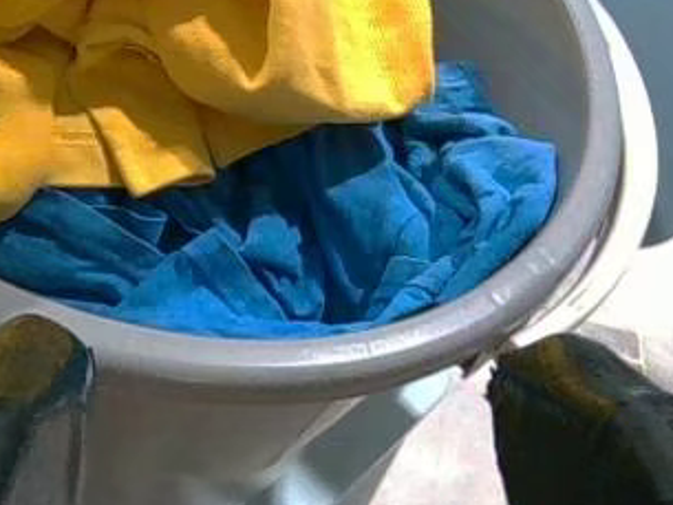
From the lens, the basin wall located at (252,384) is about 22.6 centimeters away.
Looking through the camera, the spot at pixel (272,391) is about 22.9 centimeters away.
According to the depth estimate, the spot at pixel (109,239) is 29.5 centimeters from the camera.
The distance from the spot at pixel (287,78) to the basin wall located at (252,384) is 11.6 centimeters.
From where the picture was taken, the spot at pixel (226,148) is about 32.9 centimeters away.
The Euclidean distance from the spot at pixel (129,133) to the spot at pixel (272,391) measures 11.6 centimeters.
